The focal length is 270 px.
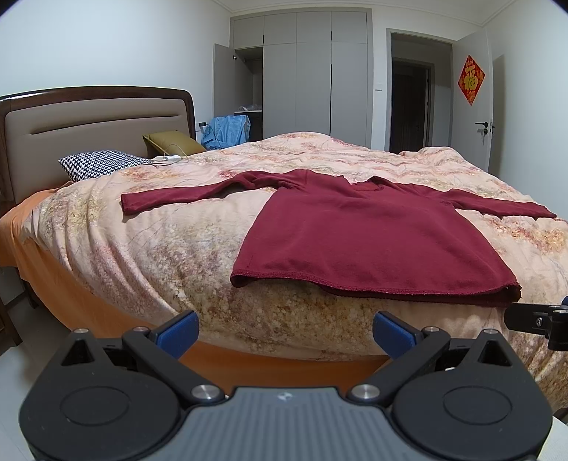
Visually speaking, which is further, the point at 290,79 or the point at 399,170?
the point at 290,79

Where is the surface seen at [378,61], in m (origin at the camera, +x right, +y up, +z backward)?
(1.098, 2.005, -2.620)

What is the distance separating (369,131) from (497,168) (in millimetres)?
1574

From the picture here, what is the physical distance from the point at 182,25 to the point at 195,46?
0.322 meters

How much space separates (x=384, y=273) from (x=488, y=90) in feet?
8.911

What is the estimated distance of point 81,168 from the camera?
99.8cm

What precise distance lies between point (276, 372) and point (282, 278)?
0.530ft

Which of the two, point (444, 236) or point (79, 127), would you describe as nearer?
point (444, 236)

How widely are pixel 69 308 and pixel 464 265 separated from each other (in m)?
0.909

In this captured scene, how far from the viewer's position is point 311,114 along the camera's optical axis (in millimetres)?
3049

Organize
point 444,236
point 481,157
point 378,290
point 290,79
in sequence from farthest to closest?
point 290,79 → point 481,157 → point 444,236 → point 378,290

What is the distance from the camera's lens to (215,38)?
8.639 ft

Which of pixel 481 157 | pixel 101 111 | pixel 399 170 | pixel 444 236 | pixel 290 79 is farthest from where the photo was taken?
pixel 290 79

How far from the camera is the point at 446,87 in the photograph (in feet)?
11.154

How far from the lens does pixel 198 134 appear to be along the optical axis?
279.0cm

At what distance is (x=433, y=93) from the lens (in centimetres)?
361.8

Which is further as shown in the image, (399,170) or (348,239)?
(399,170)

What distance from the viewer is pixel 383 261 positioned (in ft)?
1.061

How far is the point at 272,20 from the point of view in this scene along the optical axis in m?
2.710

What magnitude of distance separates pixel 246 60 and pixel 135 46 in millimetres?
2048

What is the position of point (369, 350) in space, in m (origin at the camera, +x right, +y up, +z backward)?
(0.103, -0.143, -0.295)

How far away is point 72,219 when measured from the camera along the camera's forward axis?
1.621 feet

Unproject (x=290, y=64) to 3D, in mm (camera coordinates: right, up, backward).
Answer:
(77, 2023, -2882)
